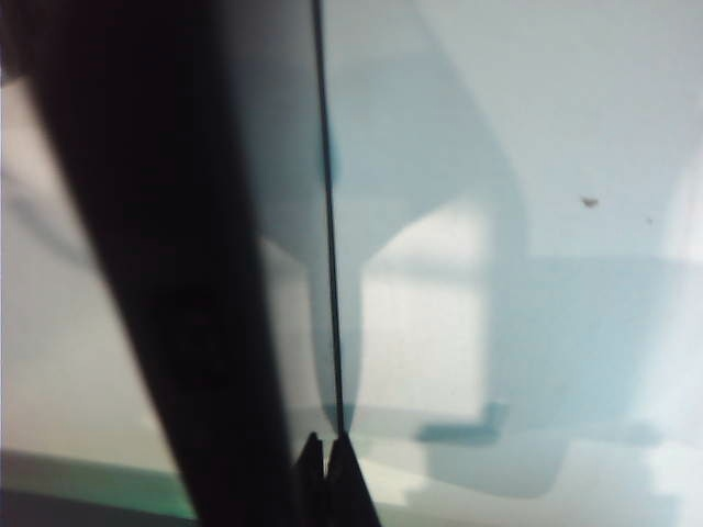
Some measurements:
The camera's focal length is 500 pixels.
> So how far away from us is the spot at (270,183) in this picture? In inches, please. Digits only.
4.5
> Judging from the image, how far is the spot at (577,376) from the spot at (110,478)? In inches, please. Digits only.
7.3
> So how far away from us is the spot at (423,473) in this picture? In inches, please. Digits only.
6.7
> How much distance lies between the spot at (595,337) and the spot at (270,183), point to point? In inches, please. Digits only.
3.5
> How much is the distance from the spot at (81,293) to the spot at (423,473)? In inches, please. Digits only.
4.8
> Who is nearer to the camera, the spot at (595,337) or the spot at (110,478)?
spot at (595,337)
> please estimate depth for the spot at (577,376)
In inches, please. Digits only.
5.3
